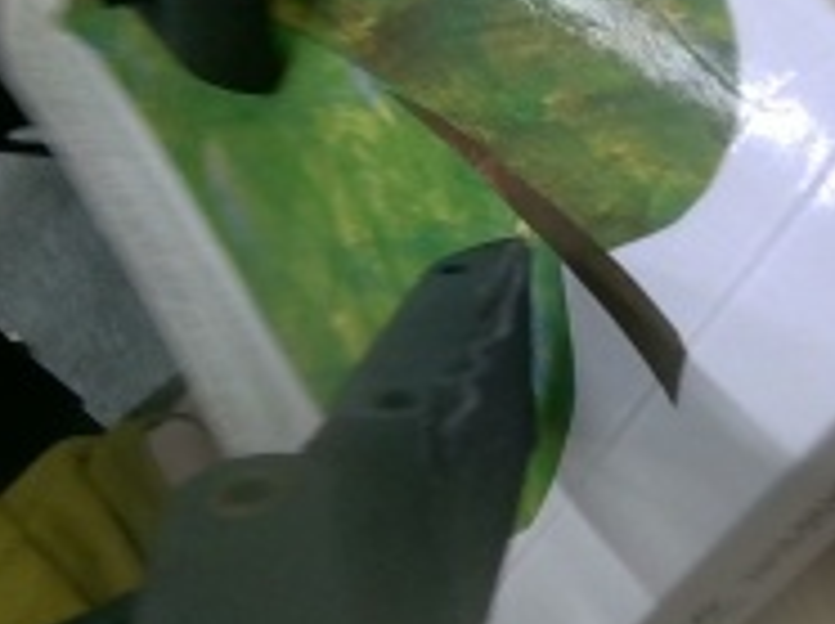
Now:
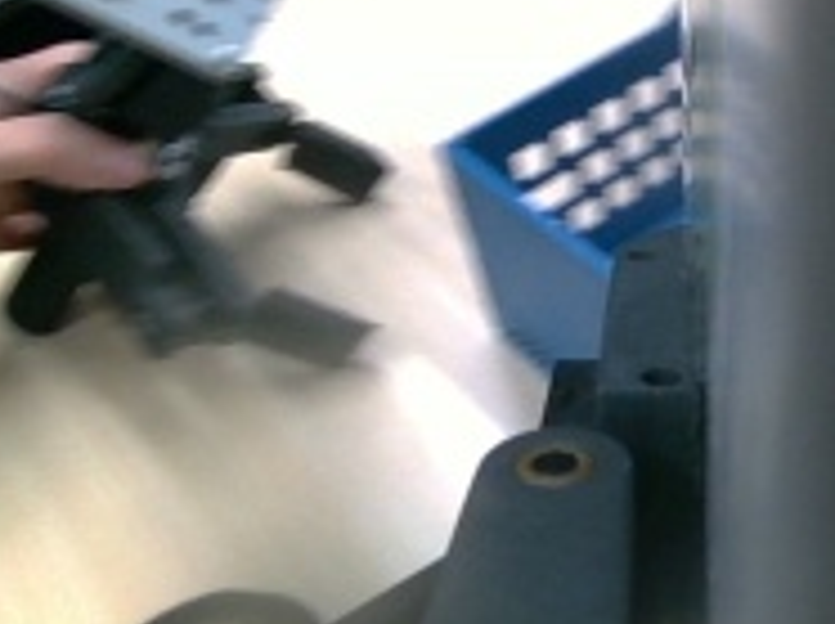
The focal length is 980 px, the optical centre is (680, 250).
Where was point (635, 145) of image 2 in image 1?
out of view
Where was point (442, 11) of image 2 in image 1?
out of view
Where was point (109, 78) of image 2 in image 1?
out of view
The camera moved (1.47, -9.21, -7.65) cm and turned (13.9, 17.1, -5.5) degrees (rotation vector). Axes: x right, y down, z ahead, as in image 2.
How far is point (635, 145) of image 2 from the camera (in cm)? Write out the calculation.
Same point in image 1: out of view, so can't triangulate
Depth: about 37.4 cm
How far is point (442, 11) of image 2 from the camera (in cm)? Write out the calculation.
Same point in image 1: out of view, so can't triangulate
Depth: about 55.3 cm
